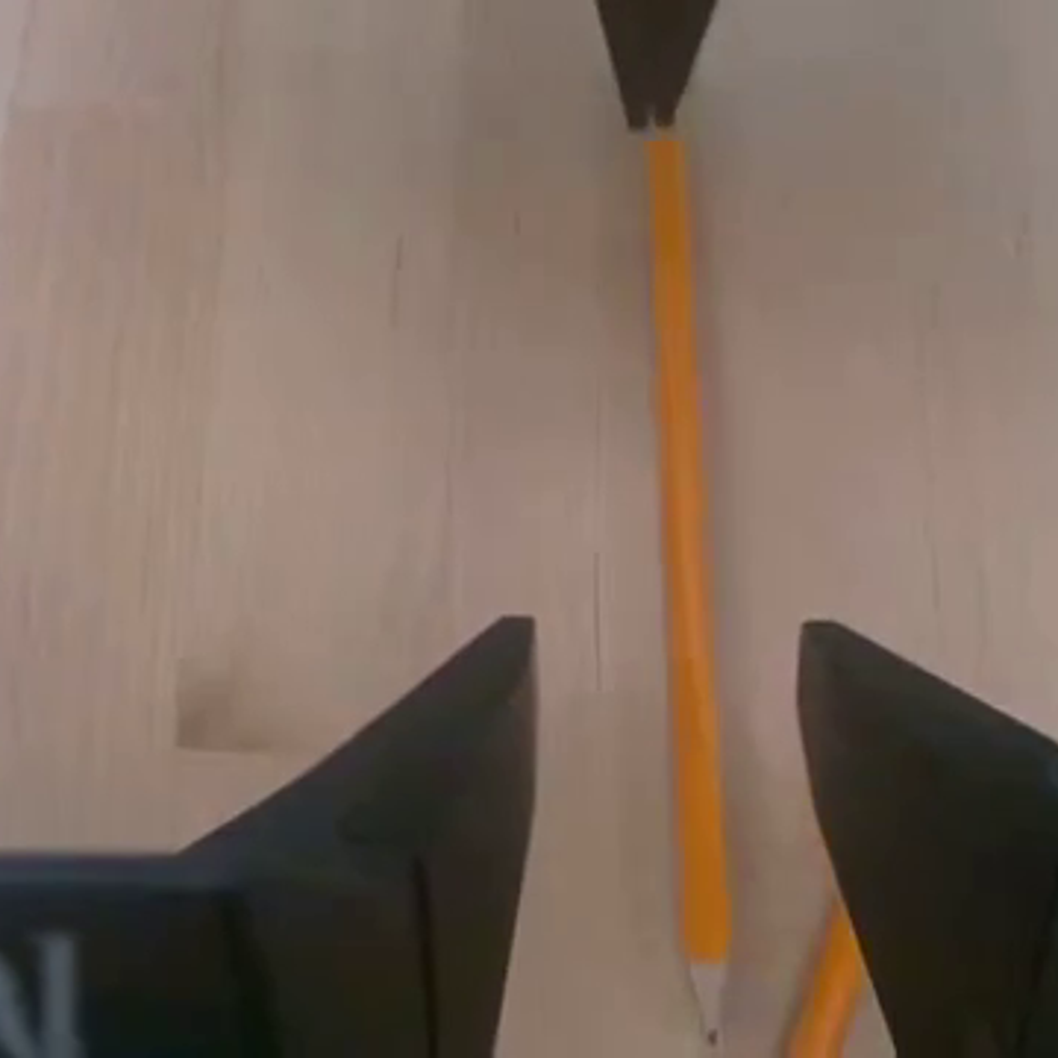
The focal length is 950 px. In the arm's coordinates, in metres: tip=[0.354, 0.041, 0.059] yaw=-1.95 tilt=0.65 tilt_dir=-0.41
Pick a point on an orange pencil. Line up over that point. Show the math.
Orange pencil: pixel (680, 430)
Spot straight below the gripper: (613, 734)
Offset right in the picture ≈ 0.014 m
Offset up in the picture ≈ 0.057 m
Picture right, in the arm's axes = (cos(yaw), sin(yaw)) = (cos(-1.95), sin(-1.95)) = (-0.370, -0.929)
Picture up, in the arm's axes = (-sin(yaw), cos(yaw)) = (0.929, -0.370)
Move = offset right × picture right + offset up × picture up = 0.014 × (-0.370, -0.929) + 0.057 × (0.929, -0.370) = (0.048, -0.034) m
Target = tip + move = (0.354, 0.041) + (0.048, -0.034) = (0.402, 0.007) m
Distance to move = √(0.048² + (-0.034)²) = 0.059 m
Already lined up (within 0.02 m)? 0.059 ≥ 0.02, so no
